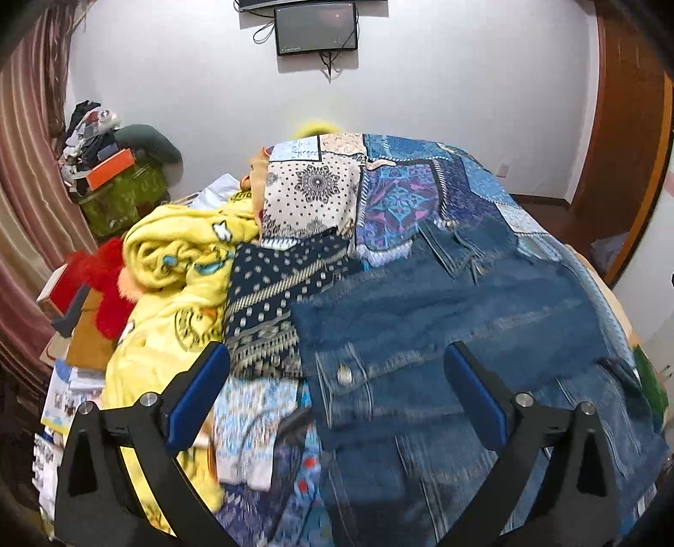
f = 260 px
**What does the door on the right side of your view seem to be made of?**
It seems to be made of brown wood.

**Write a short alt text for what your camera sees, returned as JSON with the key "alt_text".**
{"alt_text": "Gripper fingers in front of a bed covered with clothes and blankets in a cluttered room"}

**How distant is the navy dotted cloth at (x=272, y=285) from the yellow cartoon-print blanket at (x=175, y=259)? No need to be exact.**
Around 17 cm.

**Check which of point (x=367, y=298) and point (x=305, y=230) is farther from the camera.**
I think point (x=305, y=230).

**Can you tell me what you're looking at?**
I see a bed with a patterned cover, piled with a blue garment, a yellow blanket and other cloths, with more belongings heaped along the left side and a screen on the wall behind.

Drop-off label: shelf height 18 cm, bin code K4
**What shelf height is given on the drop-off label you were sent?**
18 cm

